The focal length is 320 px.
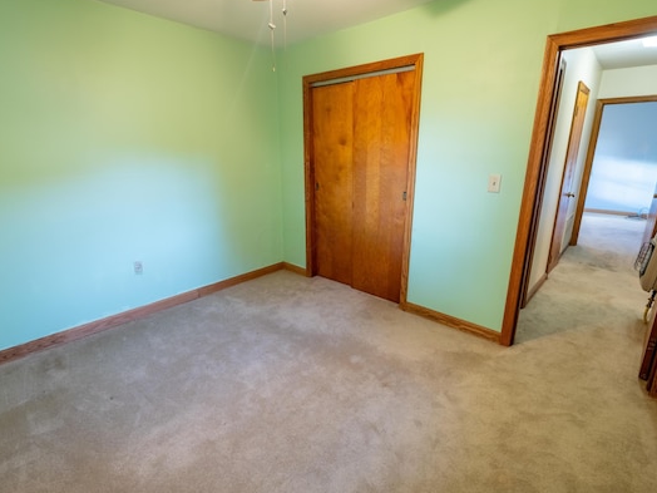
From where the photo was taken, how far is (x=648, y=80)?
384cm

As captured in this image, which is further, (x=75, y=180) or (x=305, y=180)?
(x=305, y=180)

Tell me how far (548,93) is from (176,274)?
3.05 metres

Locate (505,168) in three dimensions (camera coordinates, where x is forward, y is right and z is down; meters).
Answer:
(2.02, 1.15, -0.50)

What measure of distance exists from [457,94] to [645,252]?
1.90 meters

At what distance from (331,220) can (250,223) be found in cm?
85

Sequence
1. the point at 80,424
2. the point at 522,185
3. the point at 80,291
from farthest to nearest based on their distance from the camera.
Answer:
the point at 80,291, the point at 522,185, the point at 80,424

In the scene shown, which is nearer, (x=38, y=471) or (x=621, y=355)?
(x=38, y=471)

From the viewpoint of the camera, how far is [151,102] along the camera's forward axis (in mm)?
2446

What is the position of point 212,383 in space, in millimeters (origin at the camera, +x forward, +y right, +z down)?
(1939, -688, 814)

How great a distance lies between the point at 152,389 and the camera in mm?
1896

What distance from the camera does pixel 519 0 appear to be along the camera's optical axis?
1767 millimetres

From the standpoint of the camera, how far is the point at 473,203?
221 centimetres

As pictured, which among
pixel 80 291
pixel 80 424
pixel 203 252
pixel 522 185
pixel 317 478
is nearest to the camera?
pixel 317 478

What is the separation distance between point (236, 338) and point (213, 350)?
19 cm

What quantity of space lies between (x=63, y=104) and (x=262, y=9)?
57.8 inches

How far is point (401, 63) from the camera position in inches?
90.8

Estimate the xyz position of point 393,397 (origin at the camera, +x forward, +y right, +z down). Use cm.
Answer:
(180, 37, 84)

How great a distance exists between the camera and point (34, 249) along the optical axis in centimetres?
215

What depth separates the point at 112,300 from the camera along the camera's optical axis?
2.54 metres

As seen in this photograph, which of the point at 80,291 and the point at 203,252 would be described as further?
the point at 203,252

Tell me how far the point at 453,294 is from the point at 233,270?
6.96 feet

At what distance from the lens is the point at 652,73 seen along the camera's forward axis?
3801 millimetres
